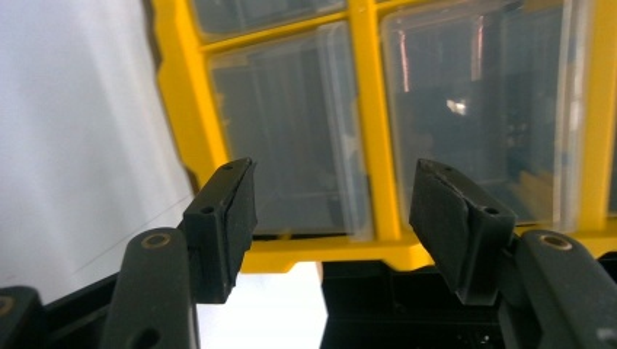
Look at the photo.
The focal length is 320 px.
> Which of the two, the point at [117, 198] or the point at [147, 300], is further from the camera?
the point at [117, 198]
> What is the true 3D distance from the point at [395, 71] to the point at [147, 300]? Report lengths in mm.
142mm
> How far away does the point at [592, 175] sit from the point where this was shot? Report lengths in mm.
144mm
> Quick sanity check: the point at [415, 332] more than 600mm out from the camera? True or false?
true
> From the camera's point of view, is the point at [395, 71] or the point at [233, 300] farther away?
the point at [233, 300]
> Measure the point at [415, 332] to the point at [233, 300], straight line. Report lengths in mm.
1158mm
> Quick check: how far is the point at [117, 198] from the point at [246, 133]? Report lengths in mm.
73mm
